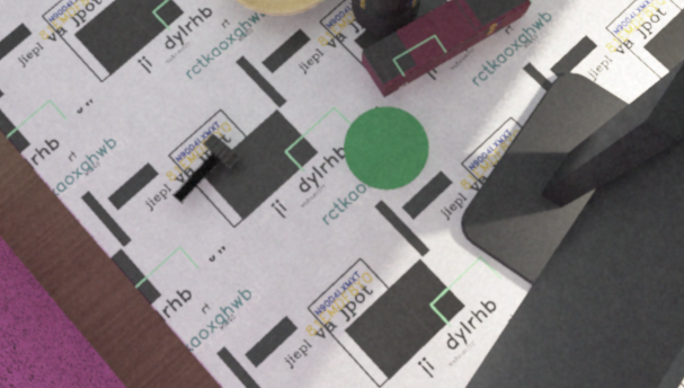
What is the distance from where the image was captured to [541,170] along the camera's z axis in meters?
0.740

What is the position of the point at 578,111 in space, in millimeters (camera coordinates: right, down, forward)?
(251, -88, 751)

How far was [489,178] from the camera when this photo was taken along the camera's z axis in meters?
0.739

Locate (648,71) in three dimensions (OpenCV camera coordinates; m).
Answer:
(0.332, -0.132, 0.768)

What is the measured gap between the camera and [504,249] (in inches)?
28.55

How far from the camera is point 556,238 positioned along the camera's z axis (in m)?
0.727

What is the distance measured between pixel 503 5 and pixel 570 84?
0.111m

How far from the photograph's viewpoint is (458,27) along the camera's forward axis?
2.437ft

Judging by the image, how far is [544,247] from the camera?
72.5 cm

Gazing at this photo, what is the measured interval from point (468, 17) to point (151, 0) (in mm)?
353

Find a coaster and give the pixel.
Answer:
(385, 148)

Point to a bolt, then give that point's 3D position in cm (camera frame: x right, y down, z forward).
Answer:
(207, 165), at (-14.0, -3.0, 73.3)

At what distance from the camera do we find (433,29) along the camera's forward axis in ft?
2.437

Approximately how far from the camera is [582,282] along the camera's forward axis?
1.546ft

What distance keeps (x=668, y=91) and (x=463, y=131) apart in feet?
0.981

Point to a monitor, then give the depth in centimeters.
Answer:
(640, 226), 42.9 centimeters
